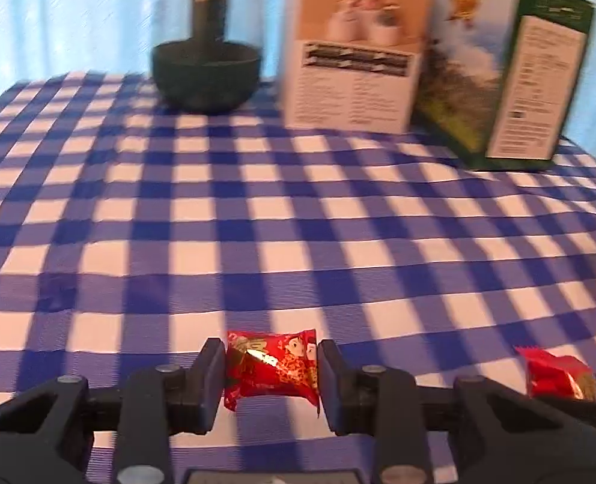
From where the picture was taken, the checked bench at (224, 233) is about 29.8 centimetres away.
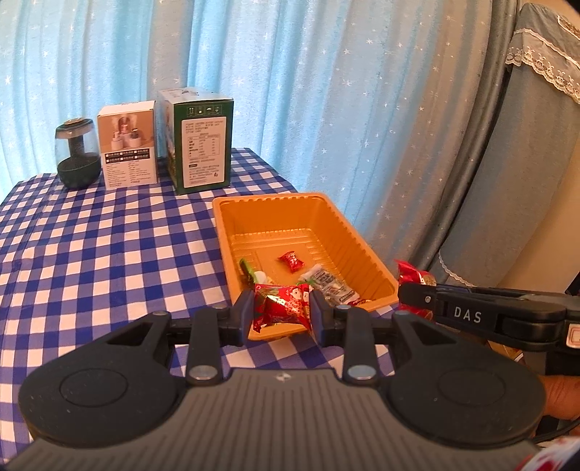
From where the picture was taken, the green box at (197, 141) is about 51.4 centimetres away.
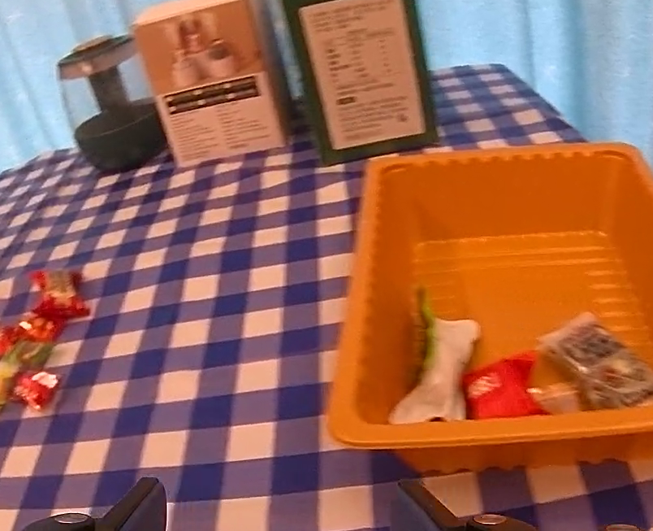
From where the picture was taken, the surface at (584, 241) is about 44.6 centimetres away.
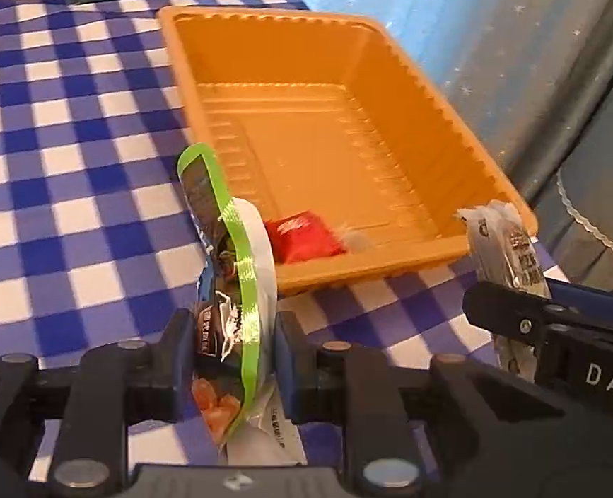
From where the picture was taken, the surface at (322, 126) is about 45.1 centimetres away.
